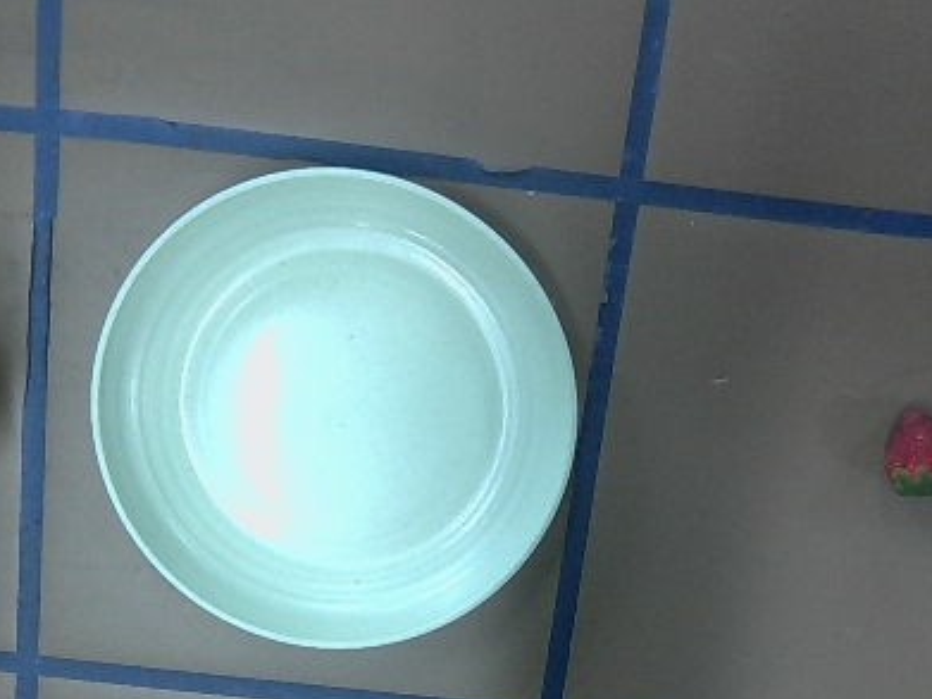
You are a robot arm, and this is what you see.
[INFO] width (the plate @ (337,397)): 0.197 m
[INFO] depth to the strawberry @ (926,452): 0.457 m
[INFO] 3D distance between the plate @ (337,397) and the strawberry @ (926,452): 0.243 m
